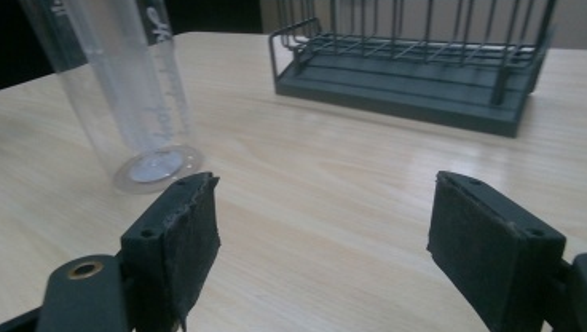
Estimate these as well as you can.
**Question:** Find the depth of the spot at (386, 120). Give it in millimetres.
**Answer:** 305 mm, roughly.

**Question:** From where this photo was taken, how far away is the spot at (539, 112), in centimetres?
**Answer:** Its depth is about 29.1 cm.

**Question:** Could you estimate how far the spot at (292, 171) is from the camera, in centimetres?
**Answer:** Somewhere near 25.2 cm.

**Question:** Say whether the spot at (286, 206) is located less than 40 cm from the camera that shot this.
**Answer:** yep

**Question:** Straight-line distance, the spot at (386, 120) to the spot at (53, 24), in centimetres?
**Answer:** Around 24.4 cm.

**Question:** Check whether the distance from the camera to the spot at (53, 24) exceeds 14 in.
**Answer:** nope

